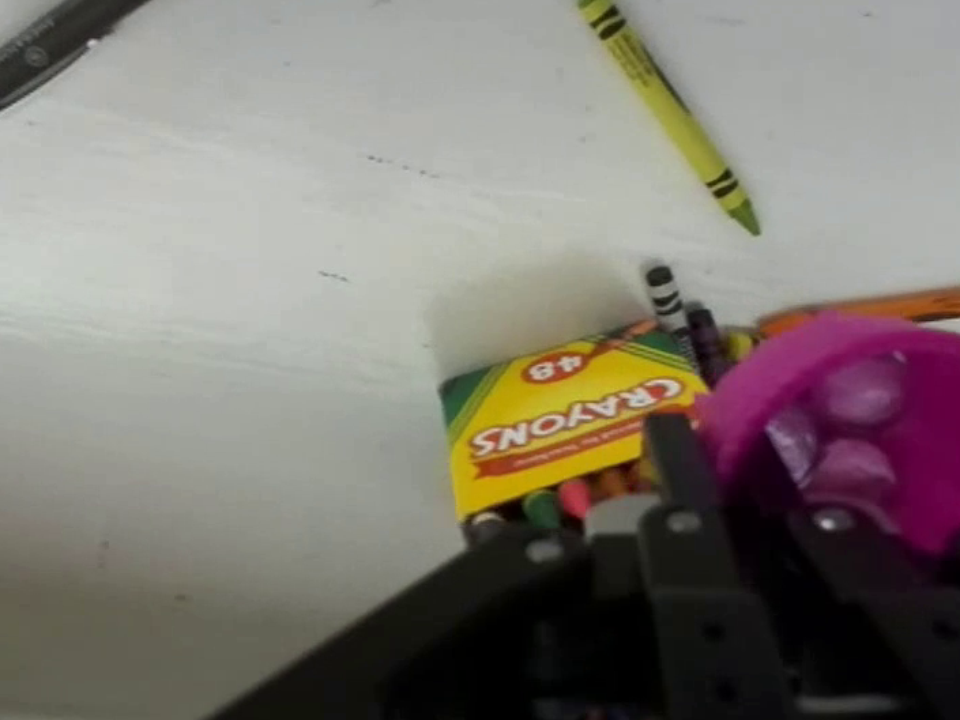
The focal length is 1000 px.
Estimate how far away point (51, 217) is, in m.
0.289
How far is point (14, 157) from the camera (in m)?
0.281
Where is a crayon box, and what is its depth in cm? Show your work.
Position in the image: (541, 413)
Opposite edges: (450, 451), (693, 368)
Size in the image = sqrt((693 - 450)**2 + (451 - 368)**2) = 257 px
Real size ~ 7.4 cm
Depth = focal length * real size / size in the image = 1000 * 7.4 / 257 = 28.8 cm
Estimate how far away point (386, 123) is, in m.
0.292
